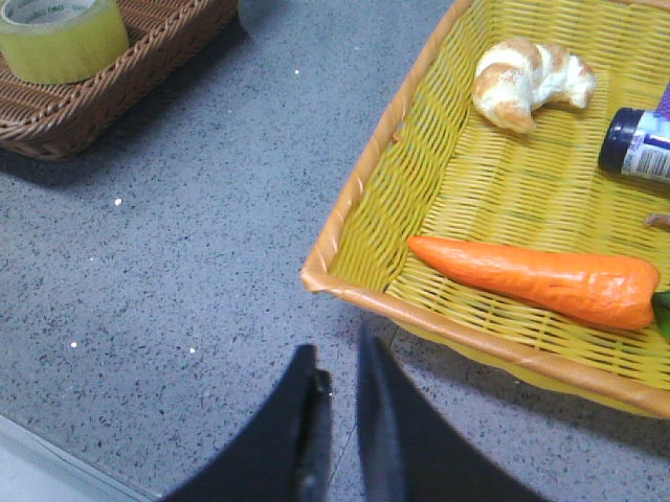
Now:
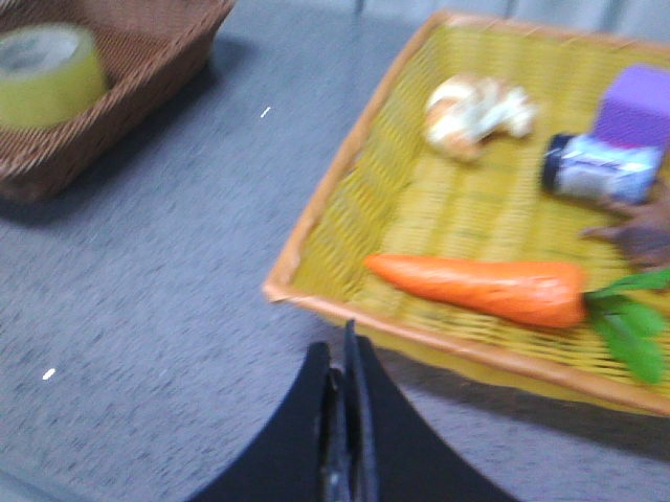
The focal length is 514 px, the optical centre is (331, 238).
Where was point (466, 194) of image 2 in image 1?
[518, 169]
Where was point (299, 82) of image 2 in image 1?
[335, 39]
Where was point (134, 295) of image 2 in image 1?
[161, 266]
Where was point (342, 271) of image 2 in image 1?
[384, 252]
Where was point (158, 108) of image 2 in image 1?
[185, 63]
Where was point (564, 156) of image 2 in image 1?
[631, 133]
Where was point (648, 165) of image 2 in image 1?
out of view
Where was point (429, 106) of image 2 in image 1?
[478, 71]
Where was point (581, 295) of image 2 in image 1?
[652, 295]
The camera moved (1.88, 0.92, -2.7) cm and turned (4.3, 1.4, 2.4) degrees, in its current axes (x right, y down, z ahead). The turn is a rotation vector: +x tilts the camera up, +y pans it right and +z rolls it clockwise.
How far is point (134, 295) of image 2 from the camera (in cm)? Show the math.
In image 1: (161, 266)
Lens distortion: small
Corrected for the turn = (161, 266) rotated by (-4.3, -1.4, -2.4) degrees = (148, 313)
Disparity in y = 313 - 295 = 18 px
Pixels from centre = 313 - 238 = 75 px
Depth = (focal length * move down - pixels from centre * move ahead) / disparity = (514 * 0.92 - 75 * (-2.7)) / 18 = (472.88 - (-202.5)) / 18 = 675.38 / 18 = 37.5 cm
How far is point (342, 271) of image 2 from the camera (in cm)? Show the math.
In image 1: (384, 252)
Lens distortion: small
Corrected for the turn = (384, 252) rotated by (-4.3, -1.4, -2.4) degrees = (373, 289)
Disparity in x = 373 - 342 = 31 px
Pixels from centre = 373 - 331 = 42 px
Depth = (focal length * move right - pixels from centre * move ahead) / disparity = (514 * 1.88 - 42 * (-2.7)) / 31 = (966.32 - (-113.4)) / 31 = 1079.72 / 31 = 34.8 cm
